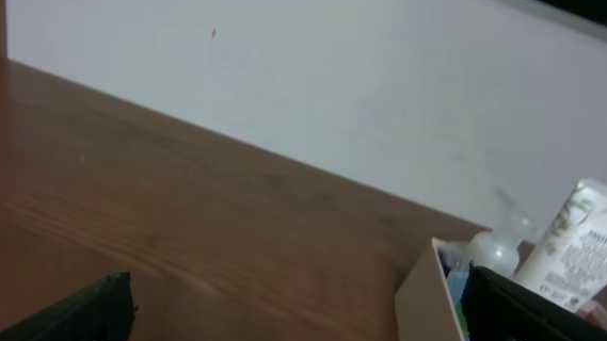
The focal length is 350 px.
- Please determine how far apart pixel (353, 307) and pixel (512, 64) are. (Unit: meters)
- Approx. 0.447 m.
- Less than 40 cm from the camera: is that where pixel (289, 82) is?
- No.
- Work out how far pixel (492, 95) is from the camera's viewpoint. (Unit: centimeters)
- Approx. 56.6 cm.
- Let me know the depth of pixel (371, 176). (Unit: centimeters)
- Approx. 64.8 cm.
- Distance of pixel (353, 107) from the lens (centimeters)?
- Approx. 59.2 cm.
